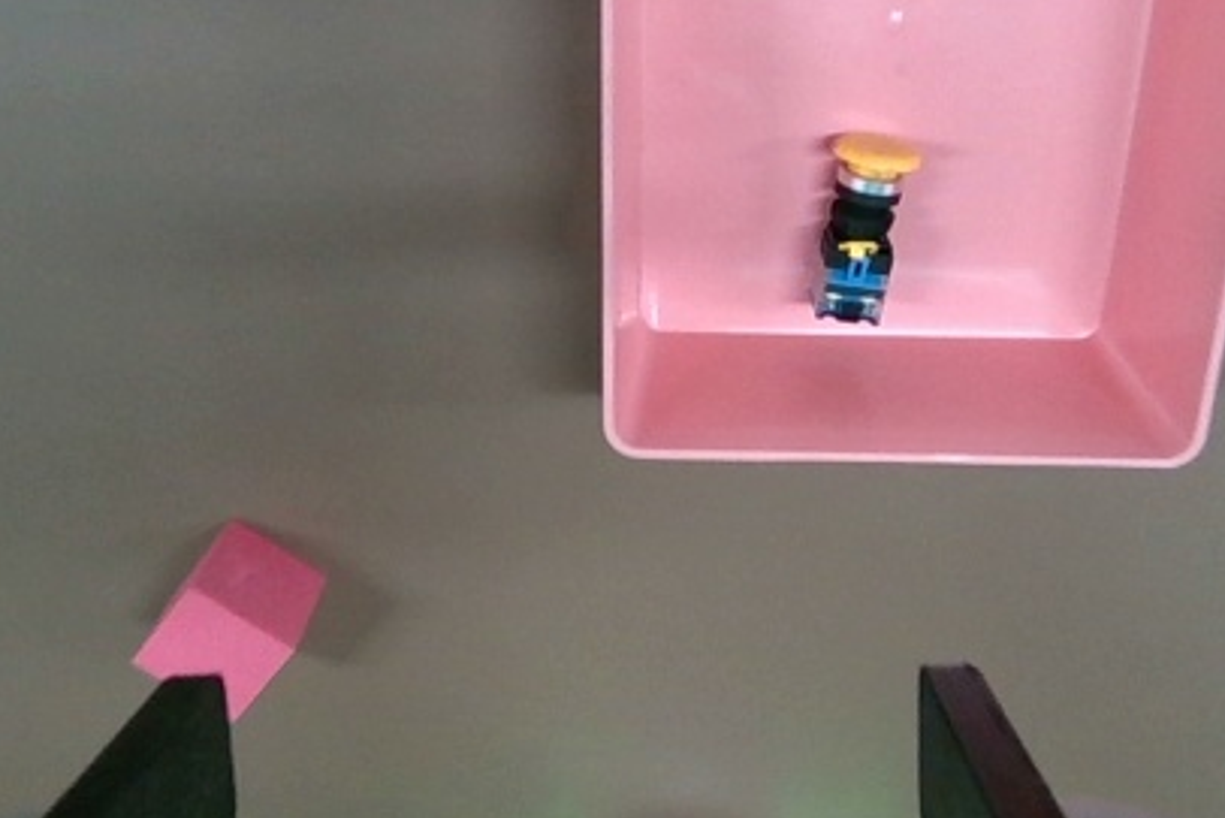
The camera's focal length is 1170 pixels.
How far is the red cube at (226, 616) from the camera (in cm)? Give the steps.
True span ≈ 6.3 cm
Opposite edges: (179, 586), (288, 656)
Apparent span = sqrt((288 - 179)^2 + (656 - 586)^2) = 130 px
Distance from the camera = focal length * true span / apparent span = 1170 * 6.3 / 130 = 56.7 cm
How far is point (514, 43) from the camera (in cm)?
51.2
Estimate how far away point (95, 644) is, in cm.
64.3
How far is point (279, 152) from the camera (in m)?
0.534
